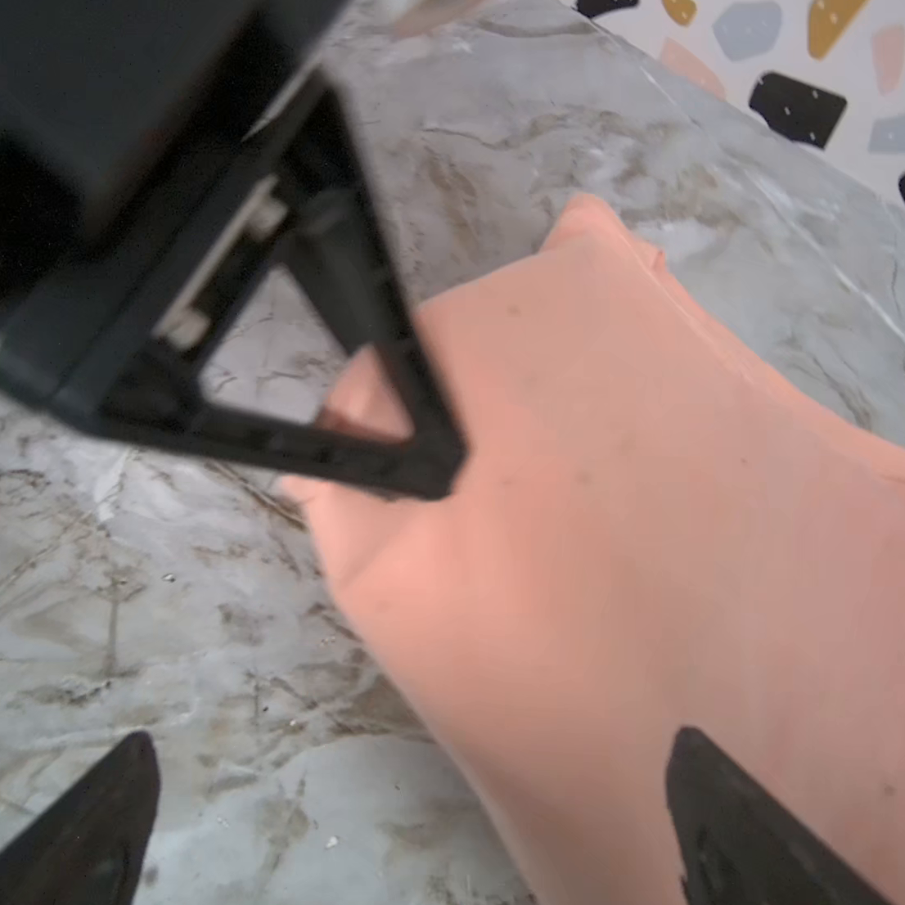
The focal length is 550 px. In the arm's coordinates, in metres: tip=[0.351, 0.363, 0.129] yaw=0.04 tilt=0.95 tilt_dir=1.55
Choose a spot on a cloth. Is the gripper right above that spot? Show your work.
Cloth: pixel (848, 676)
Spot straight below the gripper: (383, 756)
Gap right in the picture ≈ 0.163 m
Gap up in the picture ≈ 0.021 m
Picture right, in the arm's axes = (cos(yaw), sin(yaw)) = (cos(0.04), sin(0.04)) = (0.999, 0.040)
Picture up, in the arm's axes = (-sin(yaw), cos(yaw)) = (-0.040, 0.999)
Move = gap right × picture right + gap up × picture up = 0.163 × (0.999, 0.040) + 0.021 × (-0.040, 0.999) = (0.162, 0.027) m
Goal = tip + move = (0.351, 0.363) + (0.162, 0.027) = (0.513, 0.390) m
Length of the move = √(0.162² + 0.027²) = 0.164 m
Lined up (within 0.02 m)? 0.164 ≥ 0.02, so no
